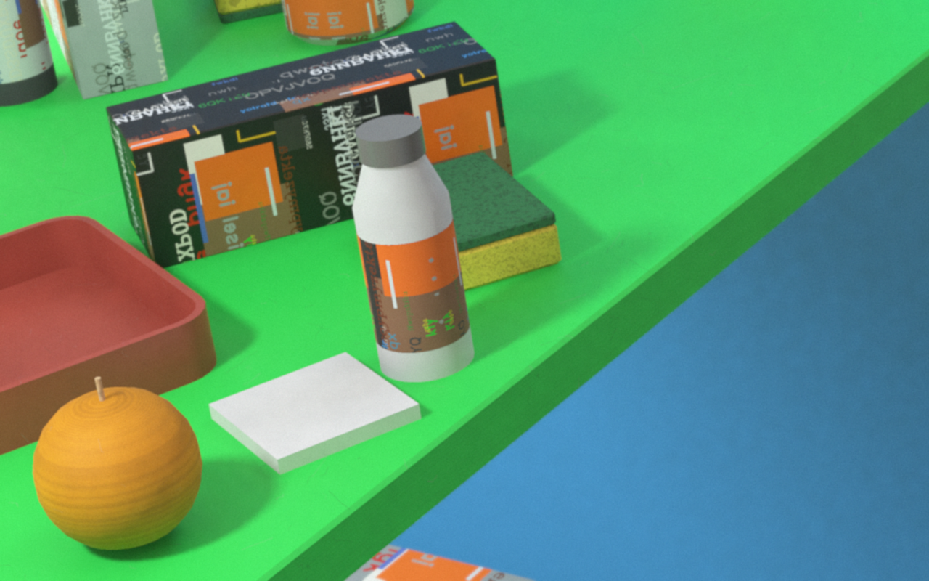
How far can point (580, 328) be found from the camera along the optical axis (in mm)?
1296

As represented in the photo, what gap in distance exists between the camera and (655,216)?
1.396 meters

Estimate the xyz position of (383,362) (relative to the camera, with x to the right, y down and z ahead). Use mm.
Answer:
(-37, 33, 1276)

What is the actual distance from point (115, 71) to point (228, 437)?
1.567 feet

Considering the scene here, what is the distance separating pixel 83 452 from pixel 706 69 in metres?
0.558

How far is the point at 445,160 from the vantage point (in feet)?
4.762

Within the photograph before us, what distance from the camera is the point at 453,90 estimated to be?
143.8 centimetres

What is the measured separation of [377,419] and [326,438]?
2.5cm

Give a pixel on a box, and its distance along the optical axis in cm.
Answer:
[294,139], 142.1 cm

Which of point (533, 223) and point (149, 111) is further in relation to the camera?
point (149, 111)

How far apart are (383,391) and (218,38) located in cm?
54.3

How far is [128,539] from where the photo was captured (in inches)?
45.08

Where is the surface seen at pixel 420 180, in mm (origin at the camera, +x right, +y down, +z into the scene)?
(-20, -49, 1236)

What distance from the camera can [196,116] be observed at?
4.672 ft

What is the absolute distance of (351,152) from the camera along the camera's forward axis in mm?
1433

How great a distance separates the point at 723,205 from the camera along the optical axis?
139.6 centimetres

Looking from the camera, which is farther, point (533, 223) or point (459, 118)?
point (459, 118)

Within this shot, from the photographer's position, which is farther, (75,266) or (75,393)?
(75,266)
